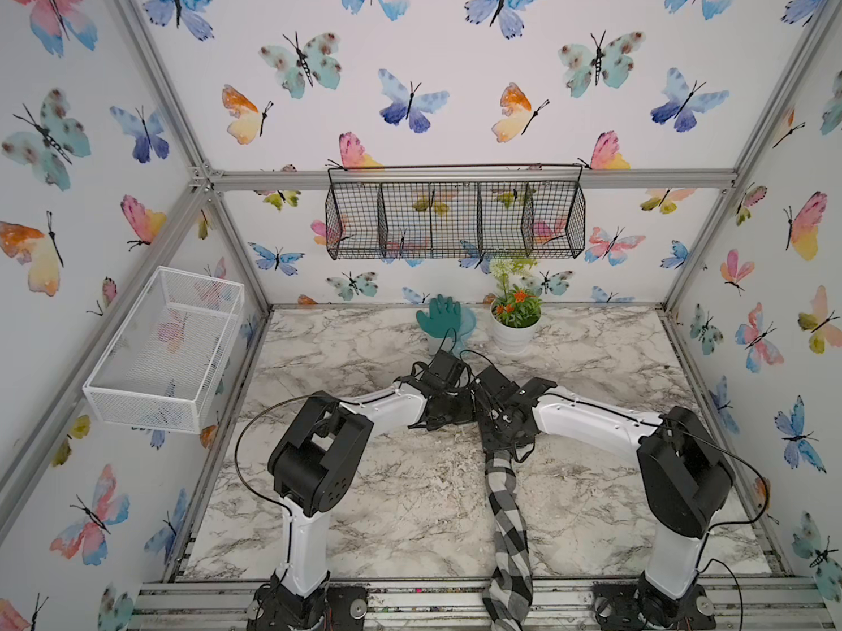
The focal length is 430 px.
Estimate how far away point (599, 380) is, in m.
1.073
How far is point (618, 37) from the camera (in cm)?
77.0
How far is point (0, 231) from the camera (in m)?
0.556
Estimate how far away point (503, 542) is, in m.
0.792
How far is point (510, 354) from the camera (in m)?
1.126
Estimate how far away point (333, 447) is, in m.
0.522
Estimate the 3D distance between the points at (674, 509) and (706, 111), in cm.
80.5
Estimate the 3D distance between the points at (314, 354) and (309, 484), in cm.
65.8
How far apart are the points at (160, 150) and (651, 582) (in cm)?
116.7
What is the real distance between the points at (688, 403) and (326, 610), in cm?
90.6
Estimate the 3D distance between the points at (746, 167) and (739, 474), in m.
0.677
